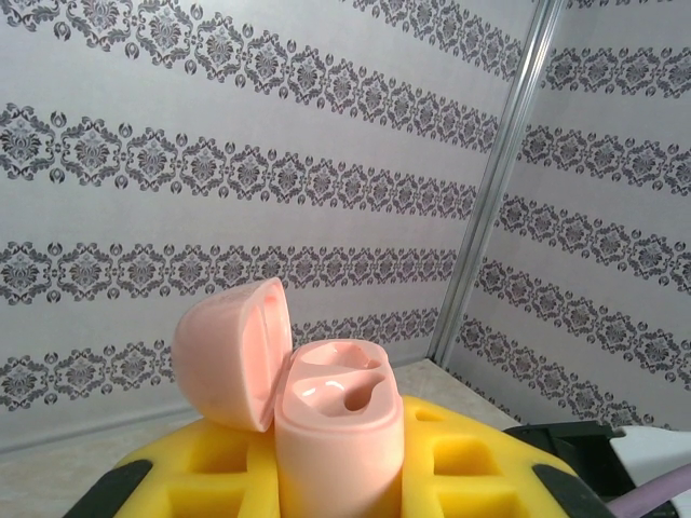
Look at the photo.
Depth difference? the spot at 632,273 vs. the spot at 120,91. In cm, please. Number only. 23.9
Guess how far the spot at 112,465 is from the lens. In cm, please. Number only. 48.2
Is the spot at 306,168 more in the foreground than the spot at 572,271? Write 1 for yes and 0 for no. 1
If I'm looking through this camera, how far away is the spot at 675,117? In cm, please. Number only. 62.9
